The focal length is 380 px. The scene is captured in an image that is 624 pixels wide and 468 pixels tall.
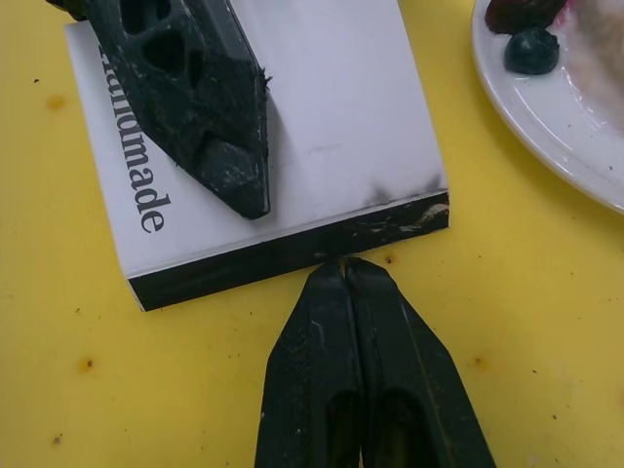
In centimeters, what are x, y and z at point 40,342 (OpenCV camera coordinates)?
(-6.8, 2.8, 9.4)

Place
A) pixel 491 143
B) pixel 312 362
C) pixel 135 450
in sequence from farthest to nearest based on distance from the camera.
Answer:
pixel 491 143 > pixel 135 450 > pixel 312 362

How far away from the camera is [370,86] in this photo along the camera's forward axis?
99 millimetres

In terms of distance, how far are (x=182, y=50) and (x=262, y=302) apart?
0.196ft

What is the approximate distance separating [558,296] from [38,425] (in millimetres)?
130

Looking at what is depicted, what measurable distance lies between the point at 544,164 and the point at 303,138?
65 mm

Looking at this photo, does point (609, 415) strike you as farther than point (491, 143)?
No

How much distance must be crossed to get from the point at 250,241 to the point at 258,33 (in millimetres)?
53

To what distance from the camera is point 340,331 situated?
0.225ft

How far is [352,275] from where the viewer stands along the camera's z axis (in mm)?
89

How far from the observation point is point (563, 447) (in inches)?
3.32

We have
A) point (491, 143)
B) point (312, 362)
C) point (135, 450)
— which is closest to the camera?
point (312, 362)

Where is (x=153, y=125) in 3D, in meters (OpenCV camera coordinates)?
(-0.034, -0.023, 0.080)

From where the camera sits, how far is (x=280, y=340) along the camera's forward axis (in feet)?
0.23

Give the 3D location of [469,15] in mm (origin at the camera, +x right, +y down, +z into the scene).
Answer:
(54, -74, 128)

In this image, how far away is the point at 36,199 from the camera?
0.11 meters

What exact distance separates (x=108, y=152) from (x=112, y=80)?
18 mm

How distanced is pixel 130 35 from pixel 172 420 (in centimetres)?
8.4

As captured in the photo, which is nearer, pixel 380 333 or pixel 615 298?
pixel 380 333

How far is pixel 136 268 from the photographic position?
0.292 feet

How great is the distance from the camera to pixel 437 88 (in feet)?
0.39

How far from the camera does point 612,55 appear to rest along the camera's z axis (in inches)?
3.68

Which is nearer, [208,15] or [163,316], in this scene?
[208,15]
